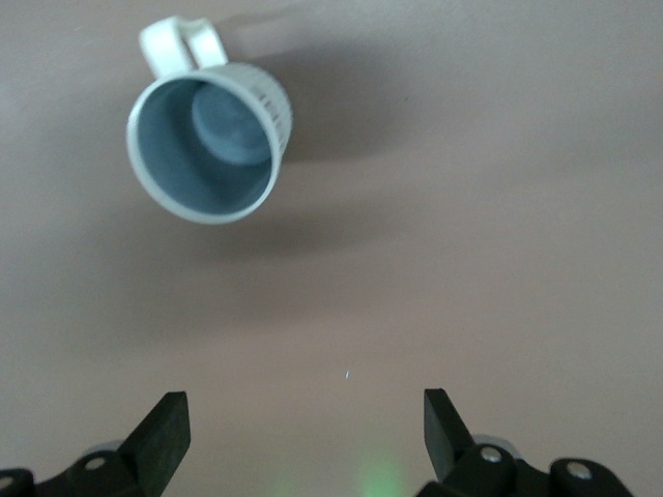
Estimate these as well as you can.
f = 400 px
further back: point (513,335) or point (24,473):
point (513,335)
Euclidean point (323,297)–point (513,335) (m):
0.19
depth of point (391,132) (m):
0.30
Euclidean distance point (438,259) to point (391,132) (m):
0.12
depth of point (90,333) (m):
0.41
